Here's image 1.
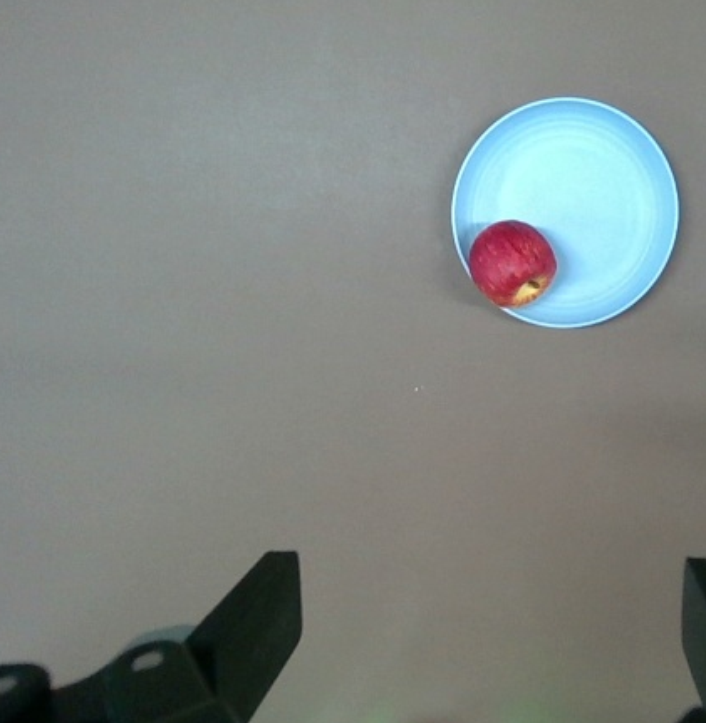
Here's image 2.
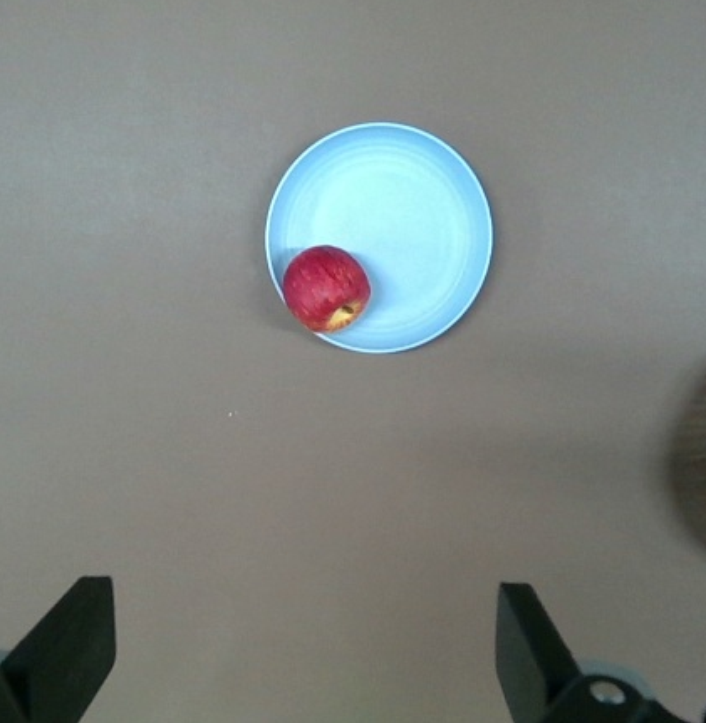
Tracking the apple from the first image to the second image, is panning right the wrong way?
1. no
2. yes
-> 2
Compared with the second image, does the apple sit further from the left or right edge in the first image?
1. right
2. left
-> 2
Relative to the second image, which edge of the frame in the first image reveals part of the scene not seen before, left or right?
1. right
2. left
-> 2
